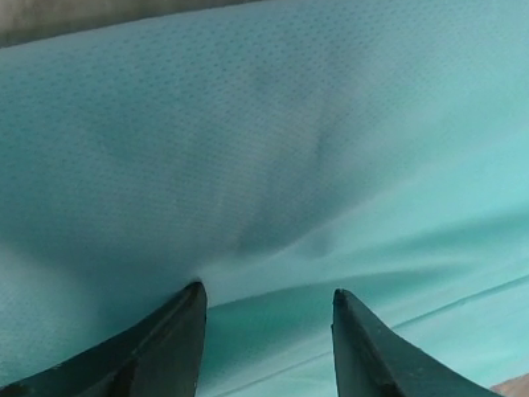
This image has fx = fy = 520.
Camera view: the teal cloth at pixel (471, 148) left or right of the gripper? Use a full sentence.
Relative to the end effector, the teal cloth at pixel (471, 148) falls on the right.

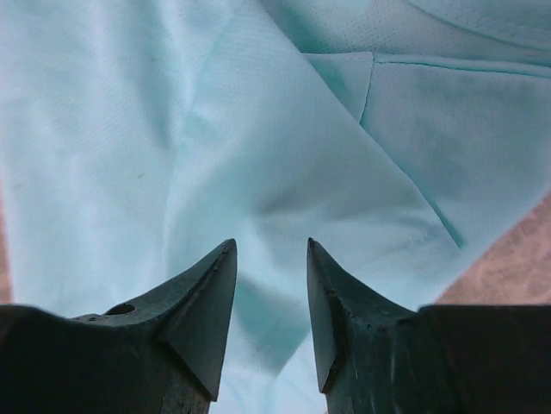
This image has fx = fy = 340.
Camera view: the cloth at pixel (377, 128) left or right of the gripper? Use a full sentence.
Relative to the end effector, the cloth at pixel (377, 128) falls on the right.

